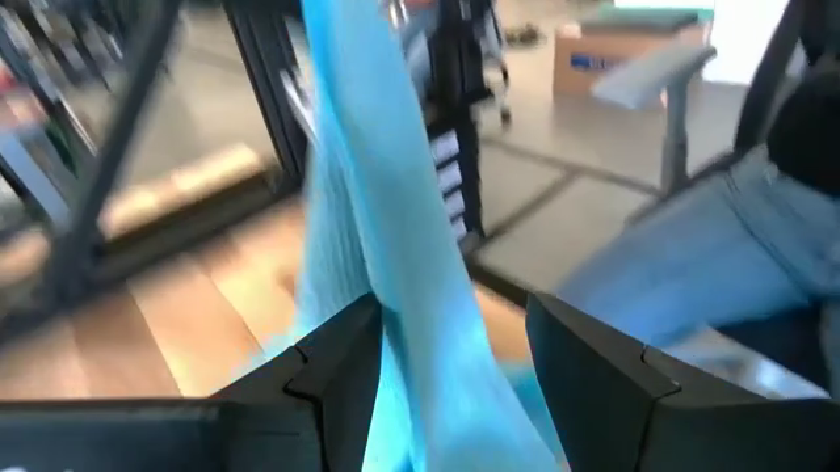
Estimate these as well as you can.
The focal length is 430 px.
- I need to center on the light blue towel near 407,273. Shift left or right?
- Left
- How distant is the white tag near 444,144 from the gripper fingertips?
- ~42.4 cm
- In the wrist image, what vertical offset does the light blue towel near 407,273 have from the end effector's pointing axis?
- 1.2 cm up
